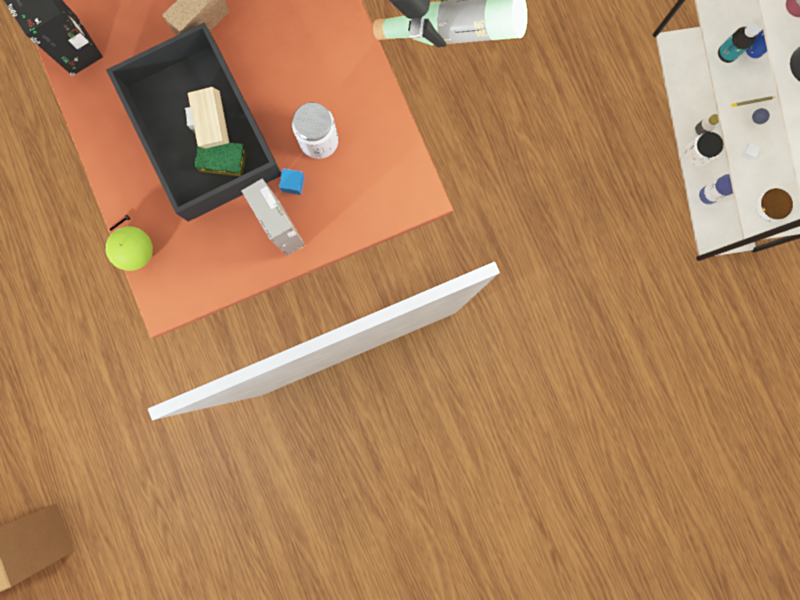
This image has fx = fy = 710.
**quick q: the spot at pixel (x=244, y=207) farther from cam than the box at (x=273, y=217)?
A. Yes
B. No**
A

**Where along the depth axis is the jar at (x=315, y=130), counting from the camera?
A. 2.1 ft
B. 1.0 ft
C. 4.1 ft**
C

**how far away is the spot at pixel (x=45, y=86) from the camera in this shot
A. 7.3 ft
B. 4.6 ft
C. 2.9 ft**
A

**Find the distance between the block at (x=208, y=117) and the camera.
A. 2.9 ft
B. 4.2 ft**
B

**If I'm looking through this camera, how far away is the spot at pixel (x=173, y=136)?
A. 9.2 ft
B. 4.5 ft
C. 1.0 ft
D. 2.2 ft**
B

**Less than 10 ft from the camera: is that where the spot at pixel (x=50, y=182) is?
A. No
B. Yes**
B

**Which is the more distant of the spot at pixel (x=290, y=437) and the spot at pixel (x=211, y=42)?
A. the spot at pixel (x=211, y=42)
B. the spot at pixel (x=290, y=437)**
B

